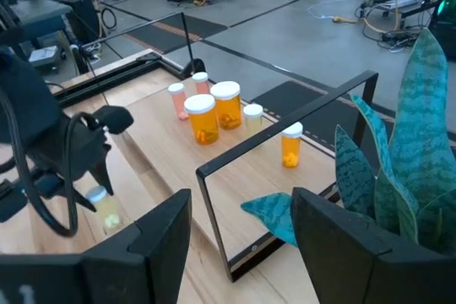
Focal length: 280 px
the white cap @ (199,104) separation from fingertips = 0.299 metres
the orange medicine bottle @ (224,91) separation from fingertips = 0.322 metres
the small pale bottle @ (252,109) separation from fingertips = 0.279 metres
